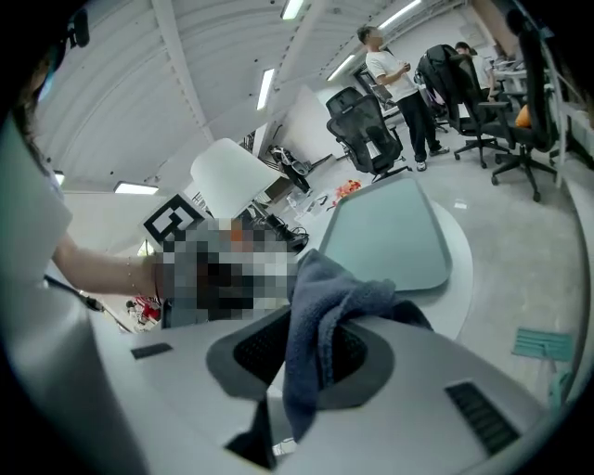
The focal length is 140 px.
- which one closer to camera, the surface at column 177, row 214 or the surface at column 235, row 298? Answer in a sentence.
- It looks like the surface at column 177, row 214 is nearer.
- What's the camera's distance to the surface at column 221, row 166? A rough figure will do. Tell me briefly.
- Close to 10 inches.
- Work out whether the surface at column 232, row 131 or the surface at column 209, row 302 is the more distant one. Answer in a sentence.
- My answer is the surface at column 232, row 131.
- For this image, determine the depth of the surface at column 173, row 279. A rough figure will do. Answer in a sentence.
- It's about 4 inches away.
